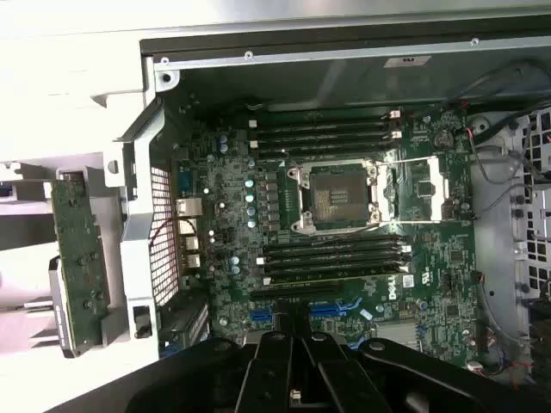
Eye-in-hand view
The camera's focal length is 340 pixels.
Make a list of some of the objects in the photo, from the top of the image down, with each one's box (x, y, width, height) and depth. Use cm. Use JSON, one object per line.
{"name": "green computer motherboard", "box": [177, 108, 300, 258], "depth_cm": 35.4}
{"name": "green circuit board card", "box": [50, 181, 59, 176], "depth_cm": 30.6}

